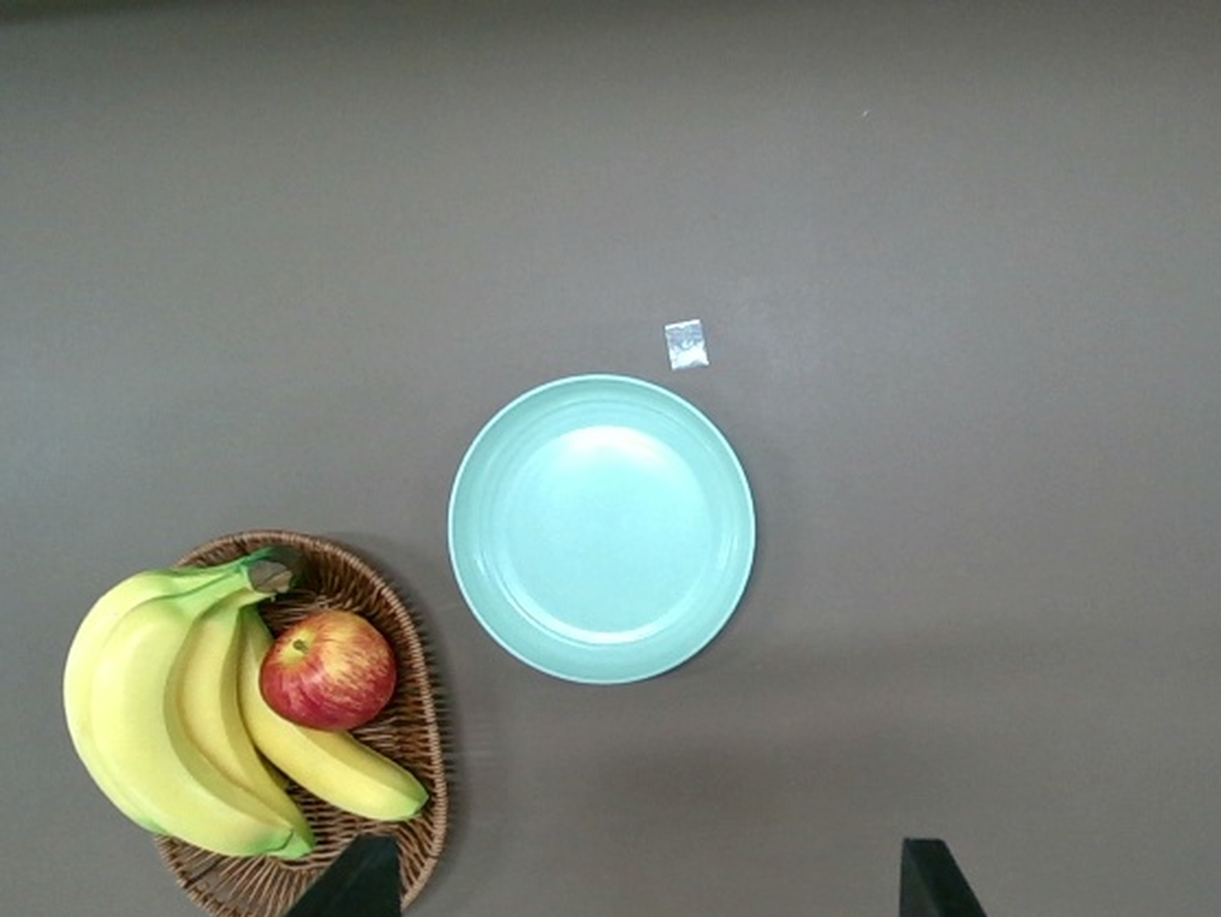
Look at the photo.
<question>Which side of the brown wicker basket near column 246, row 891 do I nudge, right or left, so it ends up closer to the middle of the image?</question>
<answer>left</answer>
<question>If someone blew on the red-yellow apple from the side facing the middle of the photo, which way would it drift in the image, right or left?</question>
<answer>left</answer>
